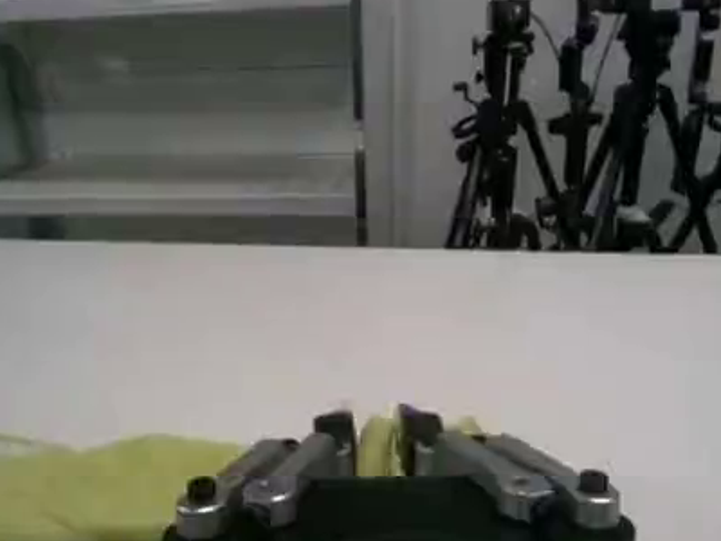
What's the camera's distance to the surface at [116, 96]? 1.49 metres
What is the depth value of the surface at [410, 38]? 1.50 metres
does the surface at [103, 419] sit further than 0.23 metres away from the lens Yes
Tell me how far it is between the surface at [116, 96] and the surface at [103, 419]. 1.30 metres
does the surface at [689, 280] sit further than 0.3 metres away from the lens Yes
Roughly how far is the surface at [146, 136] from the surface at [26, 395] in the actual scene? 1.22 metres
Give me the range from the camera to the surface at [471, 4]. 1.48 metres
